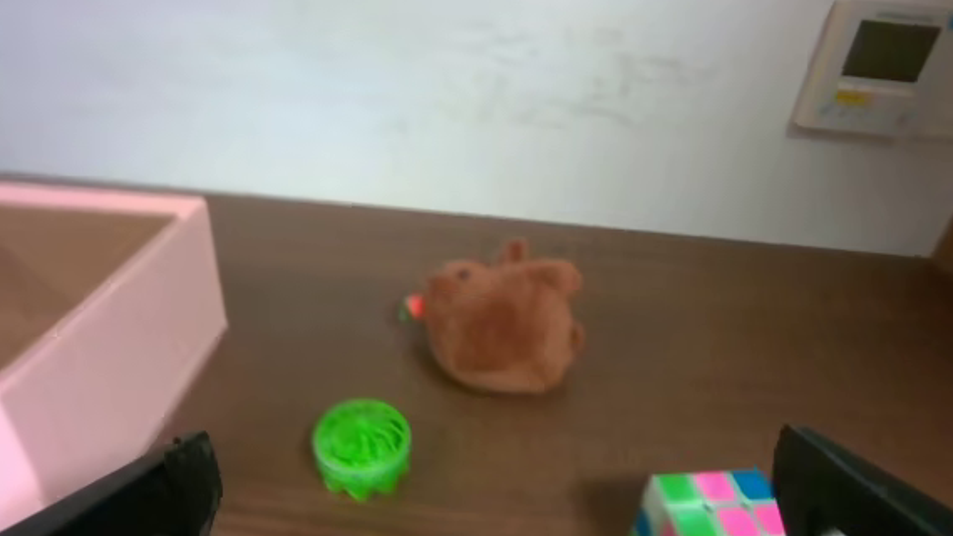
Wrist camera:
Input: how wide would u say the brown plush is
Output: 10.3cm
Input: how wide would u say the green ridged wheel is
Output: 5.3cm
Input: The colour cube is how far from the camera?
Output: 23.4cm
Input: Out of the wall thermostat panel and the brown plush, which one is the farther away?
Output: the wall thermostat panel
